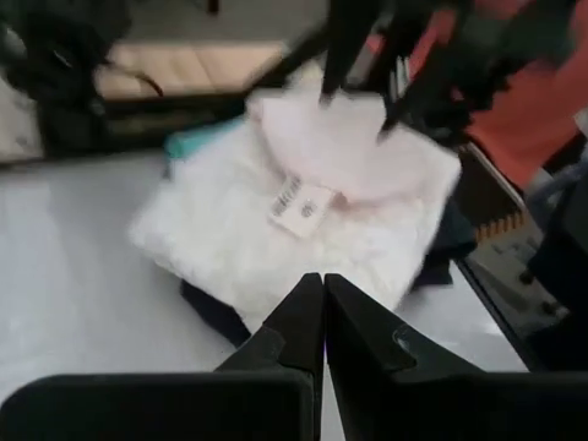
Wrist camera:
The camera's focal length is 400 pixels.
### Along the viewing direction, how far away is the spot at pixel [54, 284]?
13 inches.

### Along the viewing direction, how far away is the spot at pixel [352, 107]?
14 inches.

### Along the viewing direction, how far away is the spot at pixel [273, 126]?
13 inches.

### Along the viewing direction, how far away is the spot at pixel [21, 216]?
14 inches.

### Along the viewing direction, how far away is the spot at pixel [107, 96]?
18 inches.

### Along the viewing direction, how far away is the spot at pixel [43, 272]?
13 inches.

